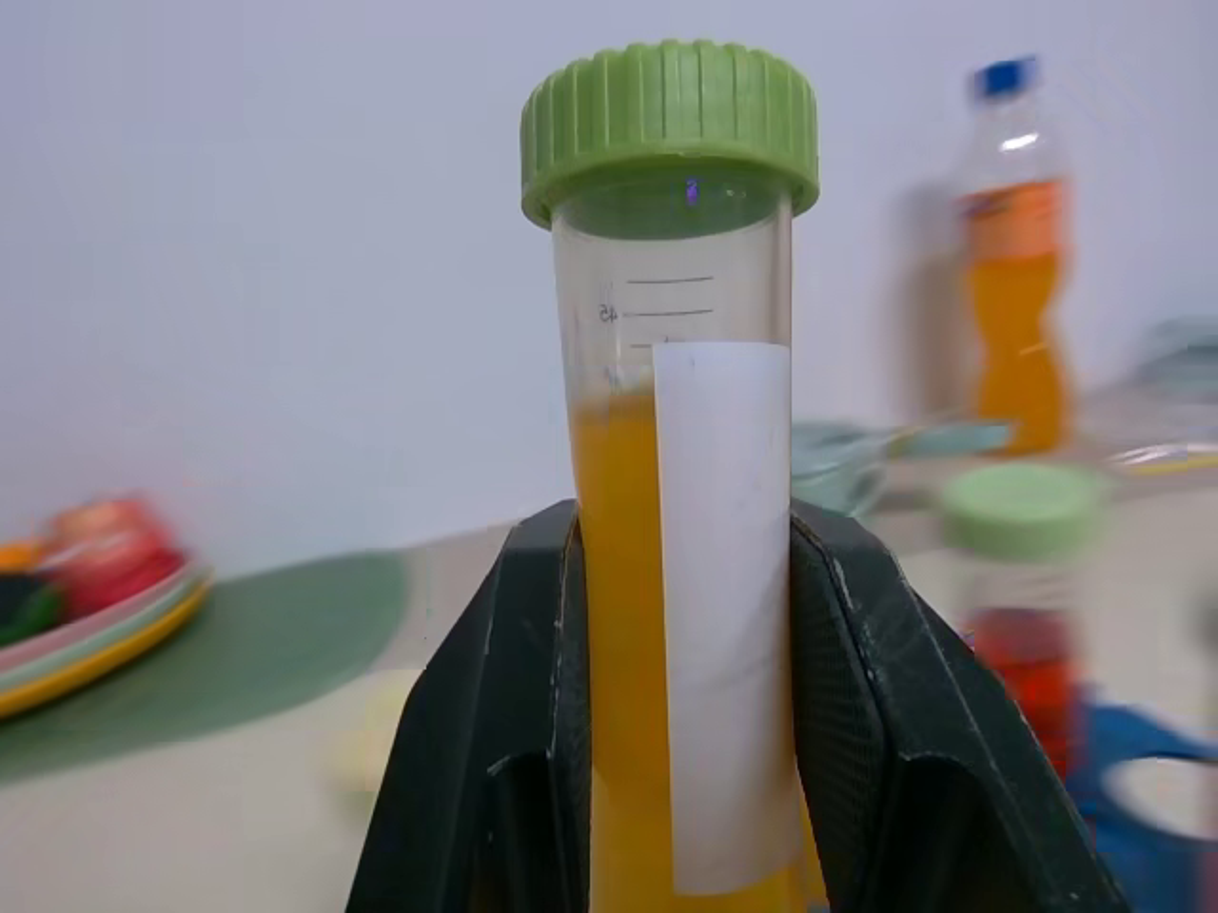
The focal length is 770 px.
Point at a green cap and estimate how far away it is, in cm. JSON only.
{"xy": [644, 105], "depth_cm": 7.2}
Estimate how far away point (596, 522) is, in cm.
8.4
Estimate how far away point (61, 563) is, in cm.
50.2
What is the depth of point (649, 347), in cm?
7.8
